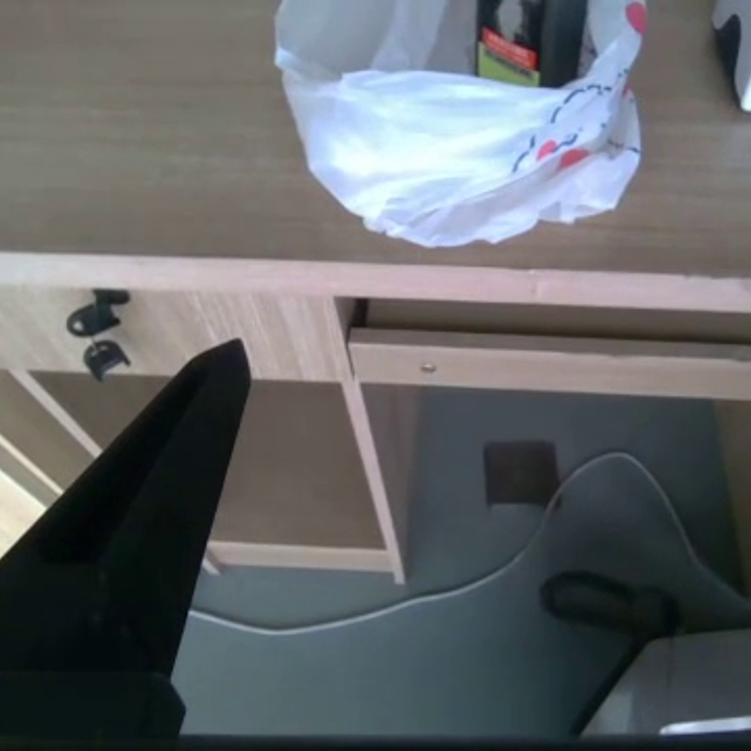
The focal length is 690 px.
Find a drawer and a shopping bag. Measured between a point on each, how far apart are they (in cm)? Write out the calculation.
Drawer: pixel (693, 359), depth ≈ 47.4 cm
Shopping bag: pixel (466, 126), depth ≈ 34.2 cm
Gap in the image plane ≈ 19.5 cm
Depth gap = 47.4 - 34.2 = 13.2 cm
Straight-line distance = √(gap in the image plane² + depth gap²) = √(19.5² + 13.2²) = 23.5 cm
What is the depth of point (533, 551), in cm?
100.3
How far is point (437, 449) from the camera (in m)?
1.097
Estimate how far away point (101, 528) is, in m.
0.089
